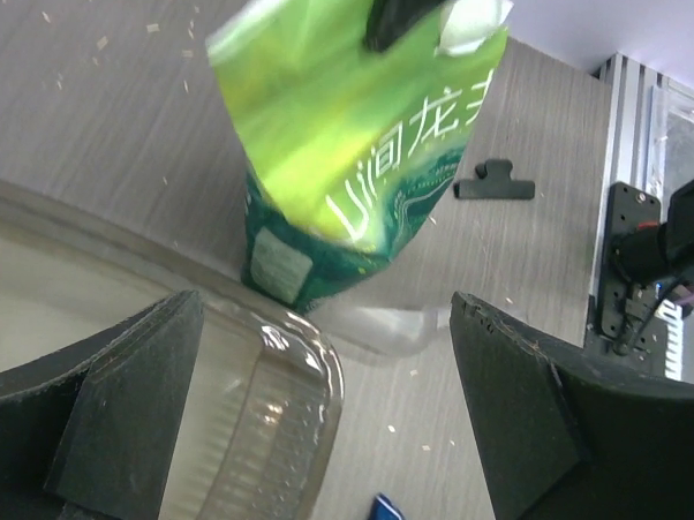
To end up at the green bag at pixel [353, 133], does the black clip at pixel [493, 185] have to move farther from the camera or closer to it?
closer

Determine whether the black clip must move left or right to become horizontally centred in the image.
left

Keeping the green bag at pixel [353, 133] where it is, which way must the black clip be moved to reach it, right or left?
left

